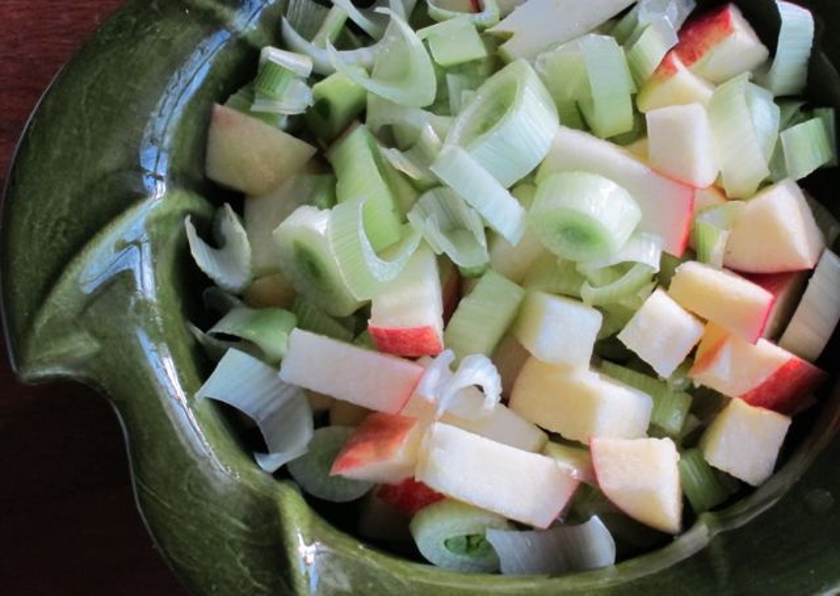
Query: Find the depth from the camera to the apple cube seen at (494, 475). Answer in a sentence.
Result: The apple cube seen at (494, 475) sits about 38.9cm away.
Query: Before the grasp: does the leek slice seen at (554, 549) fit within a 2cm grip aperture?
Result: Yes
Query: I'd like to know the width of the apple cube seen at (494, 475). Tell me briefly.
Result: Around 1.4cm, I'd say.
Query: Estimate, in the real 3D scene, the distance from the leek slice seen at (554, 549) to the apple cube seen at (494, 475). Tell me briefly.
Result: Just about 2.1cm.
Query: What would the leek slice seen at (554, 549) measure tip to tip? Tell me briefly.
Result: Somewhere around 2.6cm.
